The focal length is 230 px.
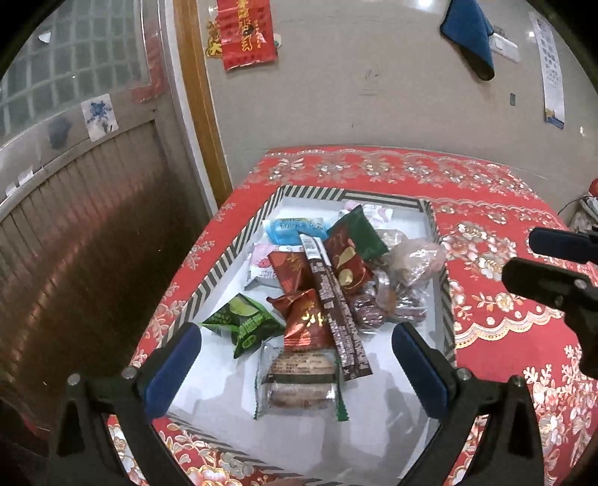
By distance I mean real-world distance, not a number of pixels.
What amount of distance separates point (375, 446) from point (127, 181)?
55.6 cm

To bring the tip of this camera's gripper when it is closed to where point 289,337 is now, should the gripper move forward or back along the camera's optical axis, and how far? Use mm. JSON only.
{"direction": "forward", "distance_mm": 27}

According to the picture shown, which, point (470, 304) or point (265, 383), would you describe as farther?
point (470, 304)

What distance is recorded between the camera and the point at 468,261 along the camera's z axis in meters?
0.236

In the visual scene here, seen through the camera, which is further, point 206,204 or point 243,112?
point 206,204

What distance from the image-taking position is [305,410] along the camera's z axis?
0.477 feet

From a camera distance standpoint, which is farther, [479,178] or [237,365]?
[479,178]

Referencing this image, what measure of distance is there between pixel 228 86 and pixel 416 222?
2.092 feet

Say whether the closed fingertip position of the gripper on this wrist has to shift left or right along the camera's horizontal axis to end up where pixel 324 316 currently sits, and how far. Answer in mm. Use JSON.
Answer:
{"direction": "right", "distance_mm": 23}

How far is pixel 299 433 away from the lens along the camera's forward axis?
5.20 inches

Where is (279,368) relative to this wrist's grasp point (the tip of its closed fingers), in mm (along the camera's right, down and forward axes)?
(-11, 45, 20)

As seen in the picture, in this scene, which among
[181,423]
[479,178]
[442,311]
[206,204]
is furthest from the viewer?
[206,204]

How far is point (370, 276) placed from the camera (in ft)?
0.595

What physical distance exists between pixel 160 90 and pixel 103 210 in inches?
13.45

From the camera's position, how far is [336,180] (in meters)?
0.421

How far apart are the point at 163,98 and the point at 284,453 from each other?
695 mm

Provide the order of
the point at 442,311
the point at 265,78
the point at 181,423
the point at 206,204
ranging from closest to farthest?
the point at 181,423
the point at 442,311
the point at 265,78
the point at 206,204

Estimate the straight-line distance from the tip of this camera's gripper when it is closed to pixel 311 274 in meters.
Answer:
0.071

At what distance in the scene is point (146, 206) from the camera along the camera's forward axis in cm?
42.8

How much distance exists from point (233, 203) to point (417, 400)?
0.391m

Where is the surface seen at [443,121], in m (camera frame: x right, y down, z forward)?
(0.455, -0.418, 0.505)

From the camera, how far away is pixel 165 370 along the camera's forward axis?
0.227 feet

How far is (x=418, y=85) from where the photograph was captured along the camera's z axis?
1.479ft

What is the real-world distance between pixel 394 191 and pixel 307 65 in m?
0.448

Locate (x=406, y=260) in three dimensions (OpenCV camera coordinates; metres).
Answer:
(0.090, 0.003, 0.170)

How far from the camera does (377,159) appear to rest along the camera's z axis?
50.1 centimetres

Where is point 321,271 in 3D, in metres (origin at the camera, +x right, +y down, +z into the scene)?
(0.022, 0.012, 0.191)
